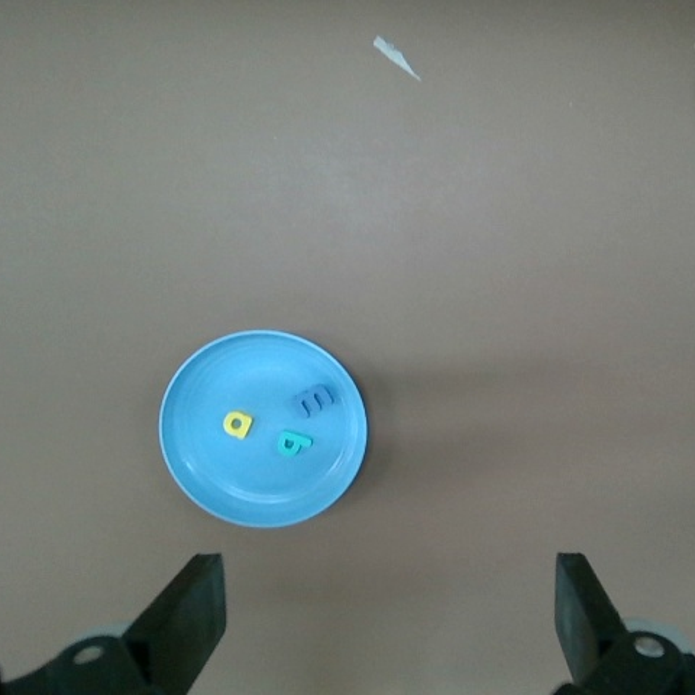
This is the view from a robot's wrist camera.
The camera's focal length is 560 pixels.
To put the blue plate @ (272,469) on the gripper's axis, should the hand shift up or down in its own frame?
down
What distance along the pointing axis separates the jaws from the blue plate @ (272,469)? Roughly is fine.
40 cm
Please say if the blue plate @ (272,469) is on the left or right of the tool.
left
